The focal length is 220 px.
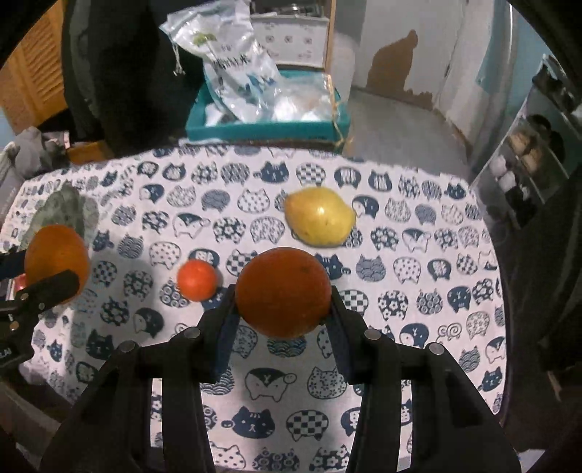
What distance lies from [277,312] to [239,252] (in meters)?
0.180

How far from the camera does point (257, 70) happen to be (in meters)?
0.448

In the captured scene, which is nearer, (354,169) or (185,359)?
(185,359)

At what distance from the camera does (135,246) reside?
0.801ft

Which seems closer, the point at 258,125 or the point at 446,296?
the point at 446,296

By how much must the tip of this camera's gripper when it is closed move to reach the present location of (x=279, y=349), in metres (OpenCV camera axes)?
(-0.003, 0.079, 0.078)

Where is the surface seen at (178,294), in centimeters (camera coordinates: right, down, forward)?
(-11.8, 6.7, 23.1)

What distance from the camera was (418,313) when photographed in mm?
221

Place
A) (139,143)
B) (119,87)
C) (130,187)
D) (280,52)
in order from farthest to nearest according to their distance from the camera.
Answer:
1. (139,143)
2. (280,52)
3. (119,87)
4. (130,187)

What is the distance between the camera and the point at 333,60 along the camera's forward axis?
0.749 m

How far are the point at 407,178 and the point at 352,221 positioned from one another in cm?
15.4

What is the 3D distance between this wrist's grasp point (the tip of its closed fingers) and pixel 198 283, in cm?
11.2

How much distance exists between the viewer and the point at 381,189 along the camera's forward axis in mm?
296

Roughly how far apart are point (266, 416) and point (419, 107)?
73.99 inches

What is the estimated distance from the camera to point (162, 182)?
0.295 metres

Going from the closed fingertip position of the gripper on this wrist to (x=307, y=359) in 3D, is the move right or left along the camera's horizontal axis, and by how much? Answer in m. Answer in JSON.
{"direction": "right", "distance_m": 0.025}

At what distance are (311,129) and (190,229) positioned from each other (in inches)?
12.15

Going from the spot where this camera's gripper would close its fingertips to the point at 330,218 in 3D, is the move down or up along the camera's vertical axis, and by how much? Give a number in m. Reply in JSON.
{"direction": "up", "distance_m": 0.054}

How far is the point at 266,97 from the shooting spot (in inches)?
16.82

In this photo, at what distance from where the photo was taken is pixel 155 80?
17.09 inches

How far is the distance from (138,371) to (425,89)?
1.883 meters

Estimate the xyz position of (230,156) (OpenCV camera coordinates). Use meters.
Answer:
(-0.074, -0.114, 0.308)

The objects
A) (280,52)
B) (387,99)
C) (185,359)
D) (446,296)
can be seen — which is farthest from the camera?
(387,99)

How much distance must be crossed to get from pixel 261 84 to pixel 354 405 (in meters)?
0.597

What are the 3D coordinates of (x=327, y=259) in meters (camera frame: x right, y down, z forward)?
(0.055, 0.029, 0.262)

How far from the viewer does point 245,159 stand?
30.6cm

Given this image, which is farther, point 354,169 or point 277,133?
point 277,133
